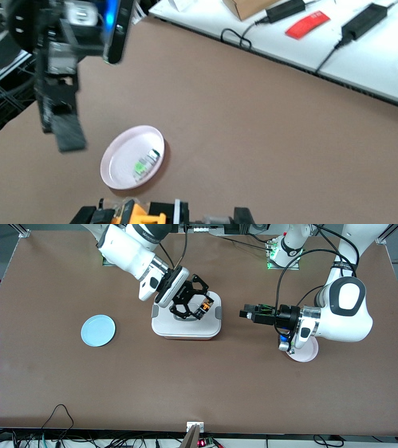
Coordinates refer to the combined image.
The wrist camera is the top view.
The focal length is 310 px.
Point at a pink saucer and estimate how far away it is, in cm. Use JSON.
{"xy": [122, 165], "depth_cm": 79.9}
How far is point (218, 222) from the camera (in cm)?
13.9
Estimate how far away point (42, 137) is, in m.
1.06
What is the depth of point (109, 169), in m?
0.81
